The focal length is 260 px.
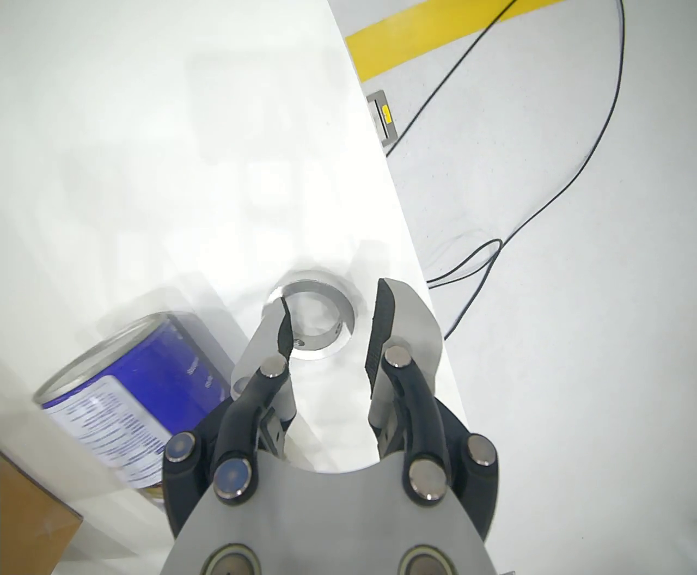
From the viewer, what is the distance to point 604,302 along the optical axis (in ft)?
2.612

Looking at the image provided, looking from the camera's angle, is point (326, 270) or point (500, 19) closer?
point (326, 270)

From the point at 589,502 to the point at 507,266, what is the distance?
1267 millimetres

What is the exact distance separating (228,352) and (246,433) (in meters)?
0.110

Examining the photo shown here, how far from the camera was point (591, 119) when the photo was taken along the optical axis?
605 millimetres

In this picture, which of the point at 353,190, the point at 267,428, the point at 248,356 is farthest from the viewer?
the point at 353,190

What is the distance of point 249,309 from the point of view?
6.07 inches

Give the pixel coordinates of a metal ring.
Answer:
[326, 341]

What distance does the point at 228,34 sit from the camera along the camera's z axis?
10.2cm

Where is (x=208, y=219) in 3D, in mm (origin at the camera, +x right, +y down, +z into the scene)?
(-68, -37, 133)

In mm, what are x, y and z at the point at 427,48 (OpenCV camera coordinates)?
(192, -550, 552)

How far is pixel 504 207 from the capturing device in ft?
2.261

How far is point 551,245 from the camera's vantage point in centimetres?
73.3

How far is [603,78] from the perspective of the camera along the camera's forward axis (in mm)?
571

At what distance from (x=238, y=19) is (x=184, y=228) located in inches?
3.80

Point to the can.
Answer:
[126,404]

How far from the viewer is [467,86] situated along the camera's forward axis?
584 mm

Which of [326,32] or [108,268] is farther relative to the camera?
[108,268]

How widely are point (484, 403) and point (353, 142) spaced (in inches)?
41.56
